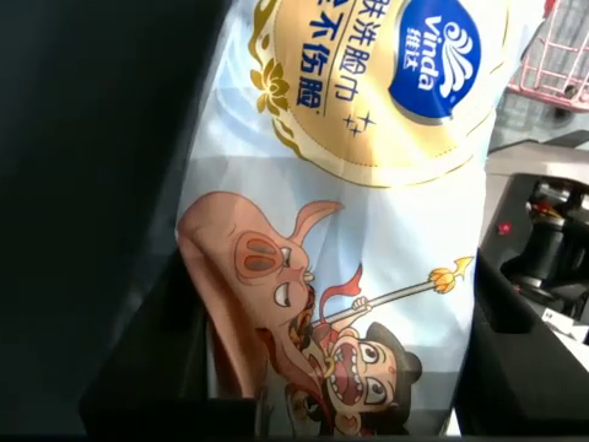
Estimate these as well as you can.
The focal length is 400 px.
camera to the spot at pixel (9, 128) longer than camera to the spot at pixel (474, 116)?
Yes.

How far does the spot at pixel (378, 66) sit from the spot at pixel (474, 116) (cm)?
2.4

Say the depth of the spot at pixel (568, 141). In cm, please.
97.5

